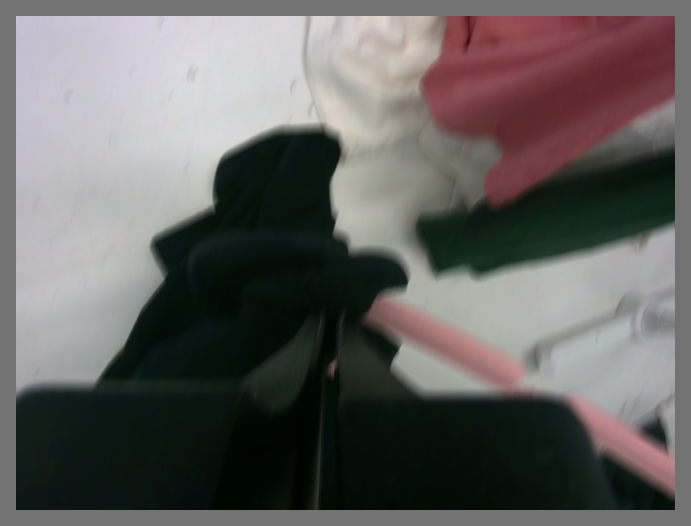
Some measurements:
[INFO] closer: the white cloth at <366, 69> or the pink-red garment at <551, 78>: pink-red garment
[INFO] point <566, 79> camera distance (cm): 25.4
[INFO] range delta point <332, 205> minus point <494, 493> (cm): 37.0
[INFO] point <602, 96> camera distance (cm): 24.1
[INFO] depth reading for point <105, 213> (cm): 33.3
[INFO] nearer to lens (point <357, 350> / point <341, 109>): point <357, 350>
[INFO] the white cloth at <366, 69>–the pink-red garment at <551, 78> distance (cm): 18.4
